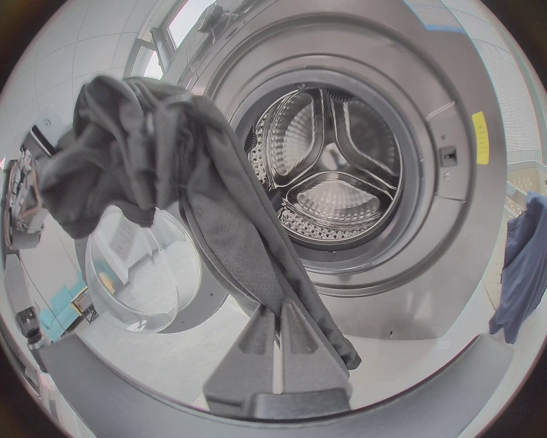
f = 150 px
Input: In this photo, does the spot at (x=309, y=171) lie less than 26 centimeters from the point the shot was taken from? (yes/no)
Output: No.
Input: In this photo, does the spot at (x=367, y=137) lie less than 78 centimeters from the point the shot was taken from? (yes/no)
Output: Yes.
Input: In this photo, does the spot at (x=389, y=311) lie less than 50 centimeters from the point the shot was taken from? (yes/no)
Output: Yes.
Input: In this photo, does the spot at (x=395, y=263) lie less than 10 centimeters from the point the shot was taken from? (yes/no)
Output: No.
Input: In this photo, does the spot at (x=379, y=111) lie less than 5 centimeters from the point the shot was taken from? (yes/no)
Output: No.
Input: In this photo, does the spot at (x=303, y=184) lie less than 30 centimeters from the point the shot was taken from? (yes/no)
Output: No.
